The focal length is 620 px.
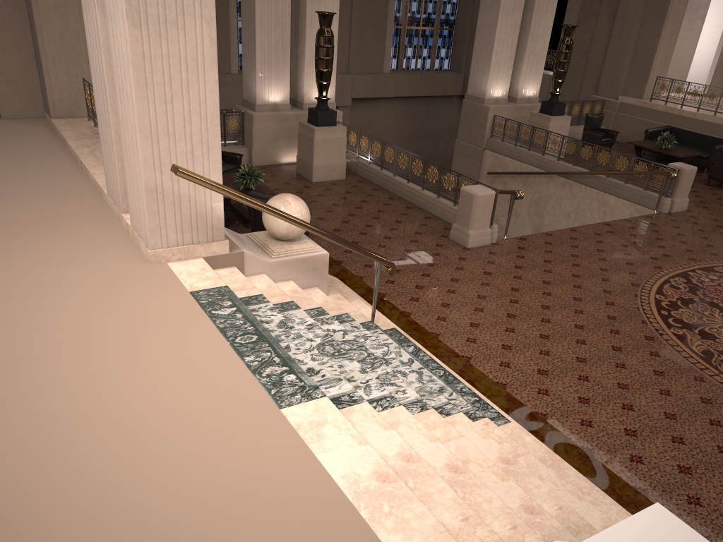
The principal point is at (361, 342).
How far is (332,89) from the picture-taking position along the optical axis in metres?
12.6

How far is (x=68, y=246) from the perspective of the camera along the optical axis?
5787mm

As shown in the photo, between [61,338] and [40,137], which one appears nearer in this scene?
[61,338]

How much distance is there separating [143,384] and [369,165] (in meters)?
8.85

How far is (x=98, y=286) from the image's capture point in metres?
5.12

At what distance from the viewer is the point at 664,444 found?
5.43 meters

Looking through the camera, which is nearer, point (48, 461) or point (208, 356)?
point (48, 461)

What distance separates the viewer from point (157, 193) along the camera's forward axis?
5.34m

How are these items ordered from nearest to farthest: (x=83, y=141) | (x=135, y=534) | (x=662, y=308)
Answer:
(x=135, y=534) < (x=662, y=308) < (x=83, y=141)

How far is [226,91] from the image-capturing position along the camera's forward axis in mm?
17782

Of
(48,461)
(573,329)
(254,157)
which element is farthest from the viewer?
(254,157)

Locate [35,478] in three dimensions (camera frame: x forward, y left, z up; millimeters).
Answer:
(3203, 1678, -703)

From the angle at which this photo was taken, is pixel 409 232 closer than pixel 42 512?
No

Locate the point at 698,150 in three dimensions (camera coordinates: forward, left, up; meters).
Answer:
(14.56, -7.89, 4.49)

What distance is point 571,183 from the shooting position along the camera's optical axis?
1301cm

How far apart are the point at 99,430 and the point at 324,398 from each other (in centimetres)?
135

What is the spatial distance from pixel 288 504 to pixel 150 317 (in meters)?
2.24

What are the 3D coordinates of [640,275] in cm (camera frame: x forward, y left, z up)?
(874, -391, 94)

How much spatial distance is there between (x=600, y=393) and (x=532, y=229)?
349 inches

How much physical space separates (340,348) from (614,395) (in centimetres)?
284

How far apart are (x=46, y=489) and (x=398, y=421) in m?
2.17

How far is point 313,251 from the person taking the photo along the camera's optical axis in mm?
6490

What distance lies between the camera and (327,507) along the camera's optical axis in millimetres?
3181
